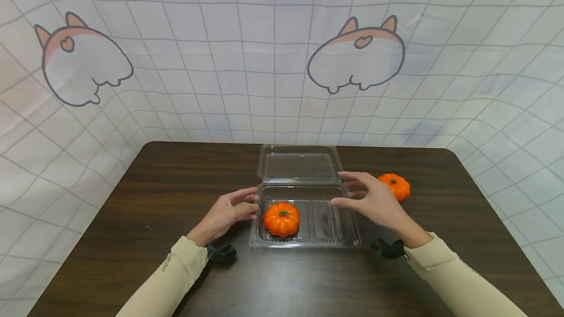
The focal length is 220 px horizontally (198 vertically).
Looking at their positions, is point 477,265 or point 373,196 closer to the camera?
point 373,196

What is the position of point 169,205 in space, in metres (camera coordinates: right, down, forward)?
(-0.299, 0.136, 0.581)

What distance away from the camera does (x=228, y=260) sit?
0.466 meters

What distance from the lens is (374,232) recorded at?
1.572 feet

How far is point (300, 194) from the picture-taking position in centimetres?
58.6

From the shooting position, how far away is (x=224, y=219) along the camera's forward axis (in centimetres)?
44.7

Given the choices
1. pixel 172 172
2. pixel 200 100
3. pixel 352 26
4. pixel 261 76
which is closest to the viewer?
pixel 352 26

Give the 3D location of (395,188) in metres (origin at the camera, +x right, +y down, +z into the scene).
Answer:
(0.277, 0.081, 0.537)

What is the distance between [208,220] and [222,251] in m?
0.075

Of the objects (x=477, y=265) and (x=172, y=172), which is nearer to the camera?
(x=477, y=265)

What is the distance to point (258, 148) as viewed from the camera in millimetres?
742

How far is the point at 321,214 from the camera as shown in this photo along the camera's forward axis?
54.6cm

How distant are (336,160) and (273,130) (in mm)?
214

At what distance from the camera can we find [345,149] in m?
0.758

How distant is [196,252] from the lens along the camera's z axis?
1.327ft

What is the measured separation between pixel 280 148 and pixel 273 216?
0.857 feet

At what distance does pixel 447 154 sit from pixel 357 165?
0.977 feet

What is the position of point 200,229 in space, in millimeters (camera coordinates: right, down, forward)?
(-161, 155, 429)

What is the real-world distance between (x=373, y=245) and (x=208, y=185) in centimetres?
45.5

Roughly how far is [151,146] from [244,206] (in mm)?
461

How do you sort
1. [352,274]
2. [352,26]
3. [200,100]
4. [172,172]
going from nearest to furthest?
[352,26] → [352,274] → [200,100] → [172,172]

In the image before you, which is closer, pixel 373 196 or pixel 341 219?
pixel 373 196

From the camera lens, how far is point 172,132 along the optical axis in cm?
70.0
